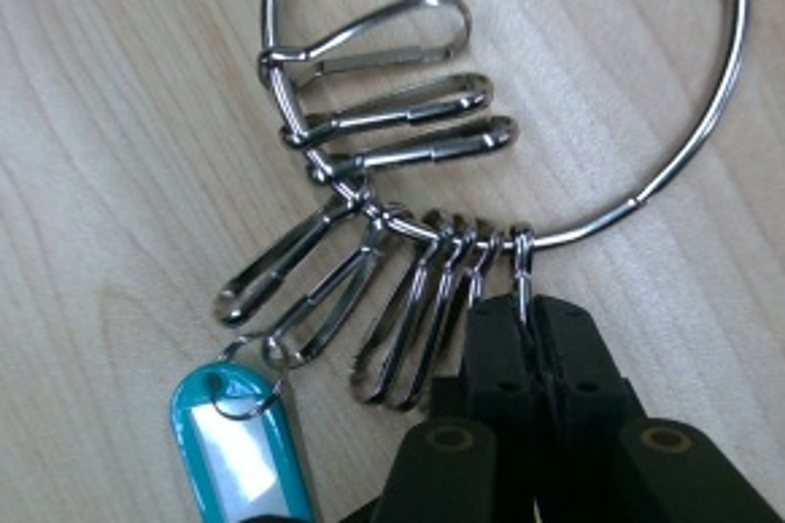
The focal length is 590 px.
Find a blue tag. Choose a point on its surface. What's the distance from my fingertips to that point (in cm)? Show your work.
Where the fingertips would meet: at (519, 352), depth ~ 11.2 cm
Blue tag: at (238, 451), depth ~ 11.4 cm
Forward = object depth - fingertip depth = 11.4 - 11.2 = 0.2 cm
Right of the fingertips ~ -5.5 cm
Down from the fingertips ~ 2.0 cm
Total distance = sqrt(forward**2 + right**2 + down**2) = sqrt(0.2**2 + (-5.5)**2 + 2.0**2) = 5.9 cm
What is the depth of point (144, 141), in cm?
11.2
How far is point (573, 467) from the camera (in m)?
0.080
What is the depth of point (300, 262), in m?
0.114
